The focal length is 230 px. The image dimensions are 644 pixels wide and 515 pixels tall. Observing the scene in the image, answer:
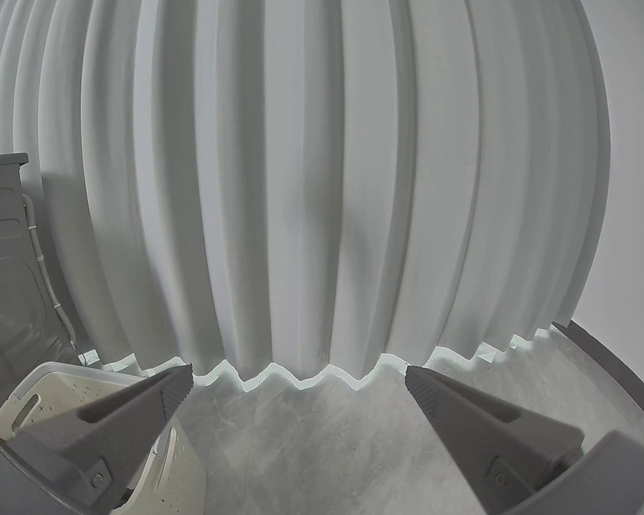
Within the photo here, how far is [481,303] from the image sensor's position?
2.455 feet

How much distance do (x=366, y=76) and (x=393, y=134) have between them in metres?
0.166

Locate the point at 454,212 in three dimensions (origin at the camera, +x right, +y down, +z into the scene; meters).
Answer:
(0.376, -0.124, 0.604)

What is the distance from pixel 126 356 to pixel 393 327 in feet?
3.499

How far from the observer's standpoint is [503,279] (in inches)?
27.27

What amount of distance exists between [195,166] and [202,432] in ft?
2.540

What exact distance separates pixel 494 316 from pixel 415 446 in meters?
0.585

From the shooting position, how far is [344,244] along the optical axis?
0.647m

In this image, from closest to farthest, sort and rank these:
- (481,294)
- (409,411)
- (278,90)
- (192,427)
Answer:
1. (278,90)
2. (192,427)
3. (409,411)
4. (481,294)

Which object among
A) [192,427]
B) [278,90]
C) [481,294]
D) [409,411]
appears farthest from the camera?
[481,294]

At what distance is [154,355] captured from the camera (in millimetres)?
682

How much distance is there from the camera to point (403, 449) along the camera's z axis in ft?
1.723

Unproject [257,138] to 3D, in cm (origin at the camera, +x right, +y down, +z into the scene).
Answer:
(-15.6, -29.9, 51.7)

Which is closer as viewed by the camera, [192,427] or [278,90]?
[278,90]

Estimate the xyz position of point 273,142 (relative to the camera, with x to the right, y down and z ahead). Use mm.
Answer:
(-118, -288, 528)

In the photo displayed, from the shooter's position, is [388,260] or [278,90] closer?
[278,90]

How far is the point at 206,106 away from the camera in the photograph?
17.83 inches

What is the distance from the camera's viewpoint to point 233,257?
55.8cm

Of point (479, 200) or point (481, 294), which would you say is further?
point (481, 294)

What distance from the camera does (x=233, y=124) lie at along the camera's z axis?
0.459 meters

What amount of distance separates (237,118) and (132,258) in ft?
1.722

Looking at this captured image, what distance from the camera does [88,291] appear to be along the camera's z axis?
54.9cm

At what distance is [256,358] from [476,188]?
2.965ft
